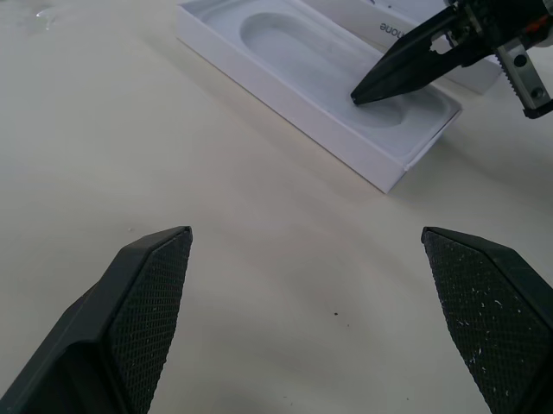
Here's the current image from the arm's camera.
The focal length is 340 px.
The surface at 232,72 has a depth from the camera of 22 centimeters.
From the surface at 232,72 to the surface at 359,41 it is 10 centimeters.
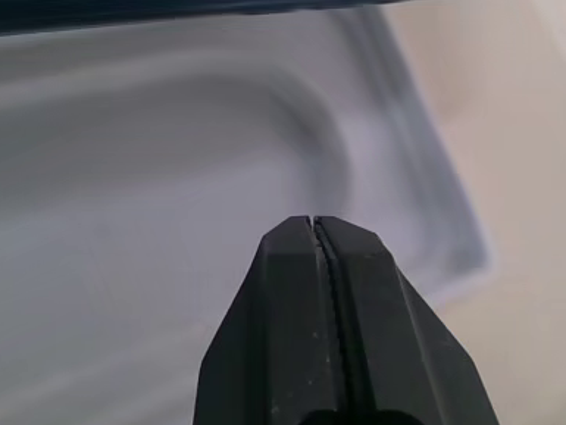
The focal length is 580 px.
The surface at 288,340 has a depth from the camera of 6 centimeters.
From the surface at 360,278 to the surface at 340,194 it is 8 centimeters.
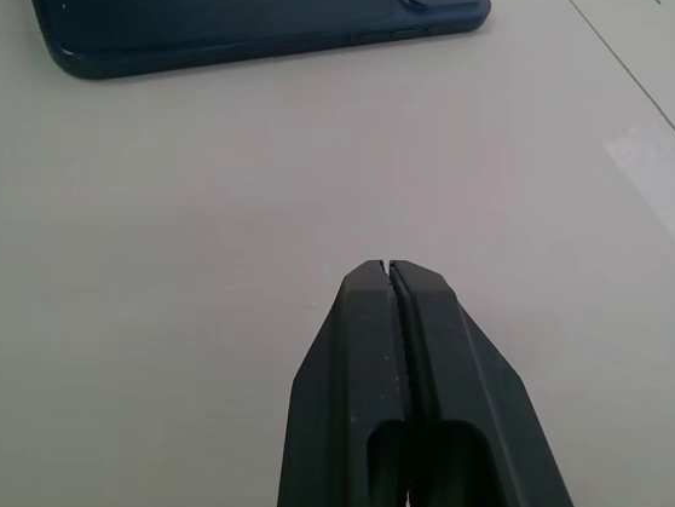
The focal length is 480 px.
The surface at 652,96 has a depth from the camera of 24 centimeters.
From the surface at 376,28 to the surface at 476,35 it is 6 centimeters.
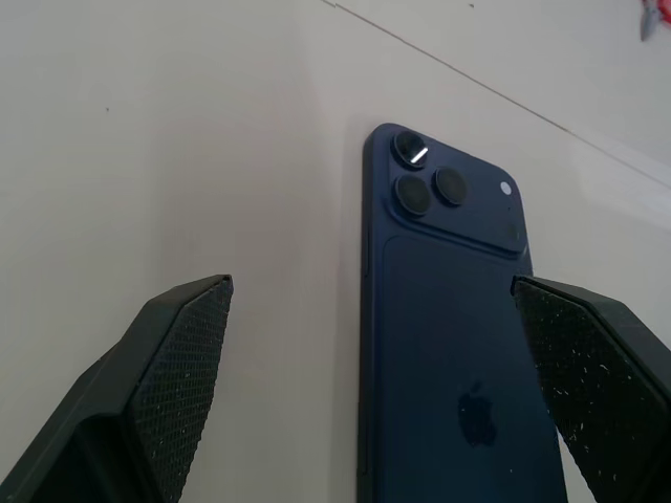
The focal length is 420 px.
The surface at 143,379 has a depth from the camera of 6 centimeters.
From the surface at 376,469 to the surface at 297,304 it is 5 centimeters.
